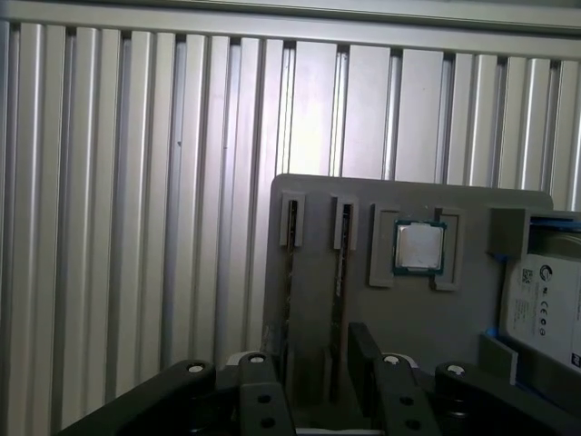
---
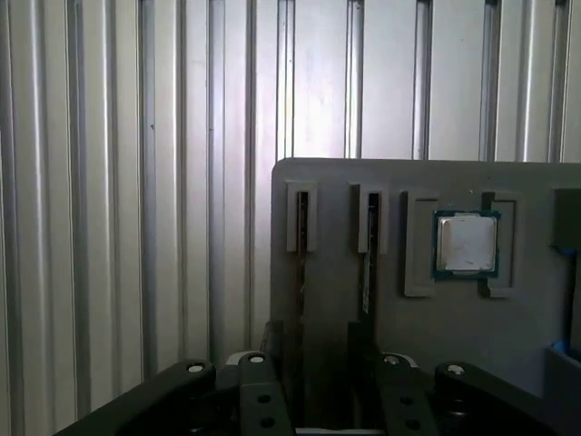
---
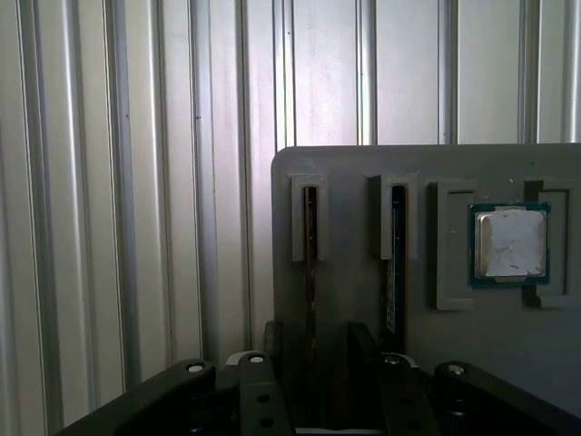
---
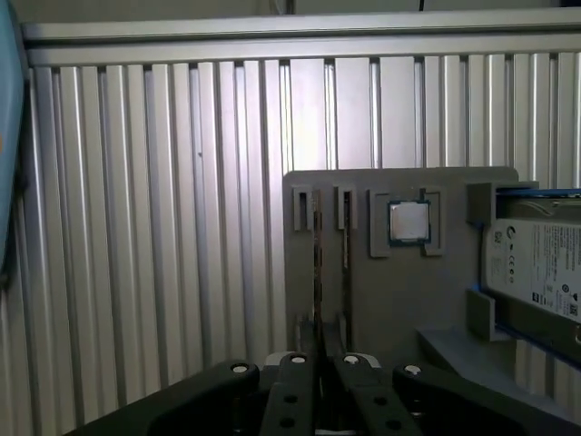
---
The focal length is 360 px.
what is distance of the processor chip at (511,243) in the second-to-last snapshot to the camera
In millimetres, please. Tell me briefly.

Around 156 mm.

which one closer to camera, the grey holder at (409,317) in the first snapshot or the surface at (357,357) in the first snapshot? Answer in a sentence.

The surface at (357,357) in the first snapshot is nearer.

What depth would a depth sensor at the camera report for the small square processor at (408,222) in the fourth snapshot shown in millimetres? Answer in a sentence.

The camera is 298 mm from the small square processor at (408,222) in the fourth snapshot shown.

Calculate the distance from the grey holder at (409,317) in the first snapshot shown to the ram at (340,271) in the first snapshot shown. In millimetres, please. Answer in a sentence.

They're about 64 mm apart.

